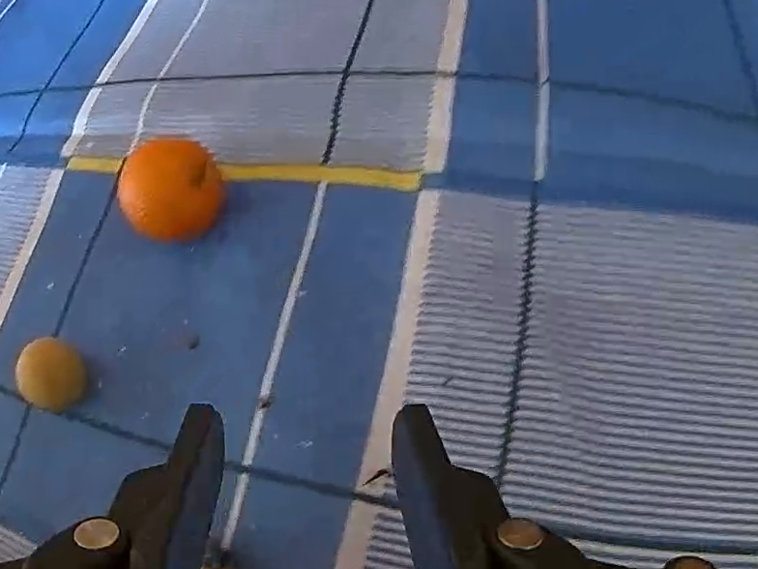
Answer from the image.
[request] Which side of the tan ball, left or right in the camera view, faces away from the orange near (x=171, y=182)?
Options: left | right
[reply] left
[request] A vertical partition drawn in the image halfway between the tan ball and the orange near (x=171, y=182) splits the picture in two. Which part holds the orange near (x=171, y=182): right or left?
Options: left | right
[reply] right
